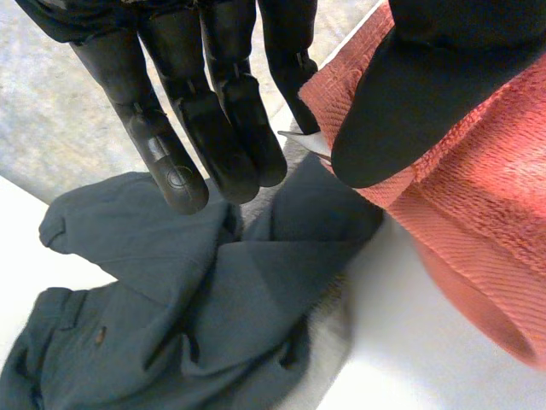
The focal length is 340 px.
the dark garment seen at 171,299 camera range - 0.205 metres
d(the surface at 234,379, the dark garment seen at 171,299) - 0.060 metres
depth to the surface at 392,345 - 0.165 metres
the surface at 392,345–the surface at 21,140 distance - 0.623 metres
which nearer the surface at 299,176 or the surface at 21,140 - the surface at 299,176
lens-to-surface at 185,370 distance - 0.194 metres
the surface at 234,379 camera distance - 0.183 metres
the surface at 264,84 observed depth - 0.596 metres
